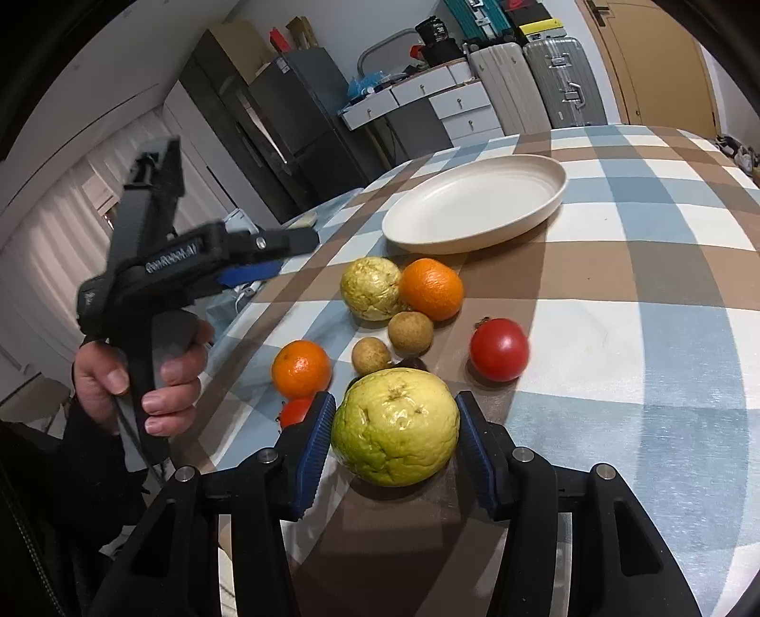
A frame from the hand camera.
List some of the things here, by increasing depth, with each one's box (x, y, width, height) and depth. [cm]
- red tomato: [470, 318, 59, 64], 12.5 cm
- red tomato: [278, 398, 35, 31], 16.0 cm
- white plate: [382, 155, 185, 99], 28.0 cm
- white desk: [342, 59, 162, 87], 131.5 cm
- black refrigerator: [179, 31, 205, 191], 184.7 cm

